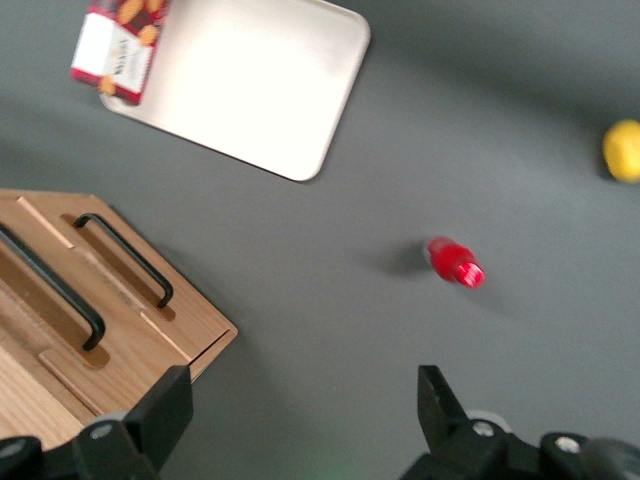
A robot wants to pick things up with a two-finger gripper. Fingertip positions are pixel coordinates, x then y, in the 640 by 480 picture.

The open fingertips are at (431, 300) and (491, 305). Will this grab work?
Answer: No

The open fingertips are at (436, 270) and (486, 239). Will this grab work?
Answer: No

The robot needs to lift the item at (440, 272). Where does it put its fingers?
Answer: [[449, 285], [475, 252]]

